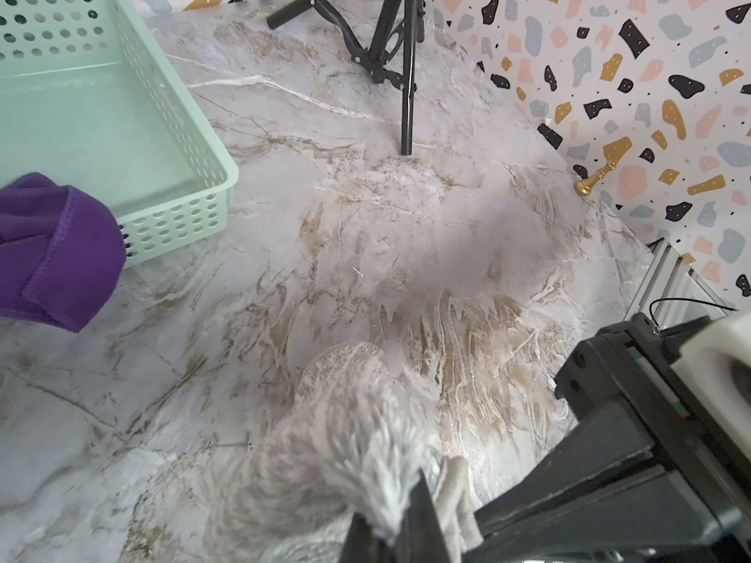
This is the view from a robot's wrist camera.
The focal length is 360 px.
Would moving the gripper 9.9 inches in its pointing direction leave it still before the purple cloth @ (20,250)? no
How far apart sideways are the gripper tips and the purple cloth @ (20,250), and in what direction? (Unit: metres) 0.258 metres left
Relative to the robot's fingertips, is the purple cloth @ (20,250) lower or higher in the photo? higher
